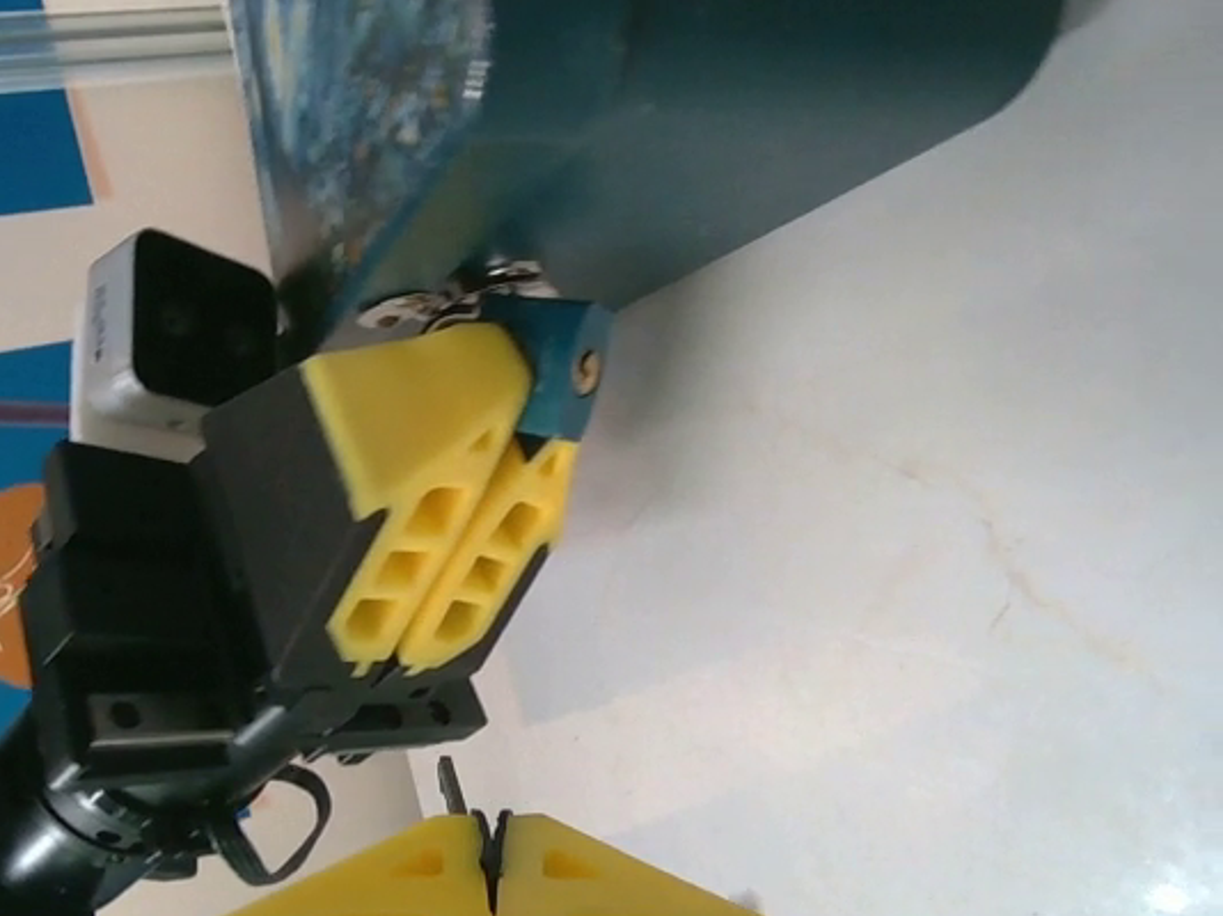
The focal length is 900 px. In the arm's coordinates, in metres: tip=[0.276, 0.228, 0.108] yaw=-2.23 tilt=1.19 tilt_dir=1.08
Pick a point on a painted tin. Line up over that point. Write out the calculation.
Painted tin: at (766, 108)
Going straight down, the gripper lands at: (1157, 630)
Offset right in the image: about -0.044 m
Offset up in the image: about 0.062 m
Image right, in the arm's axes = (cos(yaw), sin(yaw)) = (cos(-2.23), sin(-2.23)) = (-0.612, -0.790)
Image up, in the arm's axes = (-sin(yaw), cos(yaw)) = (0.790, -0.612)
Move = offset right * image right + offset up * image up = -0.044 * (-0.612, -0.790) + 0.062 * (0.790, -0.612) = (0.076, -0.003) m
Target = tip + move = (0.276, 0.228) + (0.076, -0.003) = (0.352, 0.225) m
Distance to move = sqrt(0.076^2 + (-0.003)^2) = 0.076 m
Lined up already (within 0.02 m)? 0.076 >= 0.02, so no
